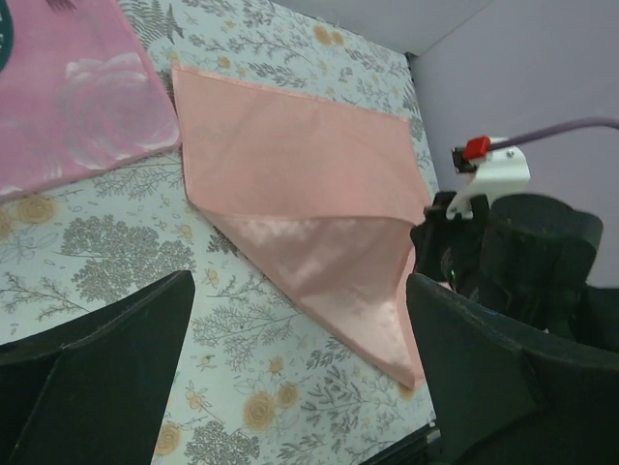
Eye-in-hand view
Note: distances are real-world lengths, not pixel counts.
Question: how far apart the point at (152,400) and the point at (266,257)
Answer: 37.3 centimeters

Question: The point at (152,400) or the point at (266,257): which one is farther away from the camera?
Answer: the point at (266,257)

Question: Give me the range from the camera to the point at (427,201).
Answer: 73.8 centimeters

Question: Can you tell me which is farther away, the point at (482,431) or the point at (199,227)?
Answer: the point at (199,227)

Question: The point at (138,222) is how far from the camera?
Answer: 40.0 centimeters

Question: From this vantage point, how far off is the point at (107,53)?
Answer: 41.2 centimeters

